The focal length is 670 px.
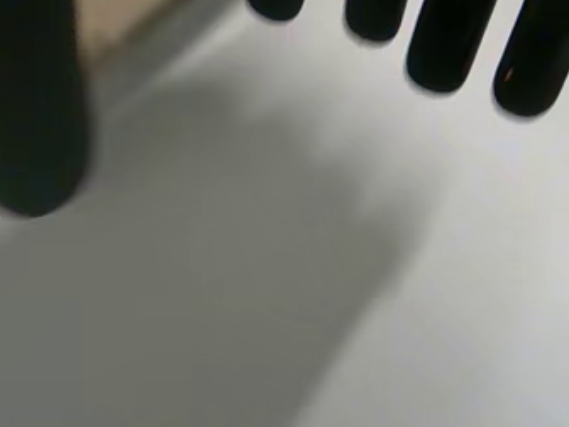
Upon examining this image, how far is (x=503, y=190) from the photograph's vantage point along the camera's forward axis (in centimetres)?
27.0

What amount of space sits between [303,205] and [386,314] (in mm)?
42

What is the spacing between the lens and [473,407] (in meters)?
0.213

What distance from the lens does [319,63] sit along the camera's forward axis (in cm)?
24.5

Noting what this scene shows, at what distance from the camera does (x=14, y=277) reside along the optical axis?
158 mm

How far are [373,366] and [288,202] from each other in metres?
0.055

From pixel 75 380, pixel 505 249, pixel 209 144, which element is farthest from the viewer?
pixel 505 249

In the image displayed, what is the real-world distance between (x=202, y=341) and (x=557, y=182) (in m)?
0.194

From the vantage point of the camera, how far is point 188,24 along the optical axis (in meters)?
0.223

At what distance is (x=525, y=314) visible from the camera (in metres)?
0.246

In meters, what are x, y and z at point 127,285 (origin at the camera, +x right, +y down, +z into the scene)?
(-0.039, 0.018, 0.171)

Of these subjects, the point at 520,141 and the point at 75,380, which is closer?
the point at 75,380

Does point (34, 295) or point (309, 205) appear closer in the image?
point (34, 295)

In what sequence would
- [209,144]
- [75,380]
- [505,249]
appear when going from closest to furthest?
[75,380]
[209,144]
[505,249]

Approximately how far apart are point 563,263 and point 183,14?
178 mm

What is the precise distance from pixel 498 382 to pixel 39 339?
0.481ft

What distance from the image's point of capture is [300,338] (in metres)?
0.190

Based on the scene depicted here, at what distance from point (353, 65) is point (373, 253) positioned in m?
0.079

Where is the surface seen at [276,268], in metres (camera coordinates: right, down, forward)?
(-0.002, 0.016, 0.195)

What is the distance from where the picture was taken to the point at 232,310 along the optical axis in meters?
0.183

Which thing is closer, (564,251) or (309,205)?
(309,205)

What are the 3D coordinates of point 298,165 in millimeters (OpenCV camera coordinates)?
(5, -16, 216)

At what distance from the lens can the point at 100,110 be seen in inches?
7.45
